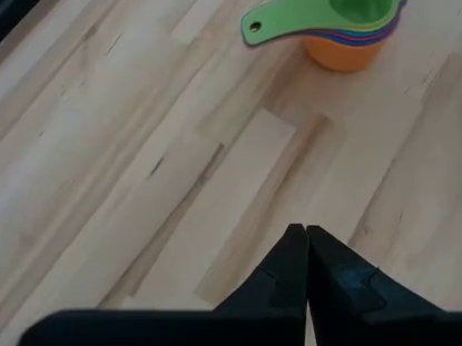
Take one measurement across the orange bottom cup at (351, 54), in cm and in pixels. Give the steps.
Physical size ≈ 6.2 cm
Edges: (309, 53), (376, 56)
Size in pixels = √((376 - 309)² + (56 - 53)²) = 67 px
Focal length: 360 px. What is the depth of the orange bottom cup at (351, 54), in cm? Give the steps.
Distance from the camera = focal length × physical size / size in pixels = 360 × 6.2 / 67 = 33.3 cm
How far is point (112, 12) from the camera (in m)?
0.36
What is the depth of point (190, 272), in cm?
30.9
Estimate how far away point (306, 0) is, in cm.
29.4
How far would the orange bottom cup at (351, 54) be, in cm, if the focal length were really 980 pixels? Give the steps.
Distance from the camera = focal length × physical size / size in pixels = 980 × 6.2 / 67 = 90.7 cm
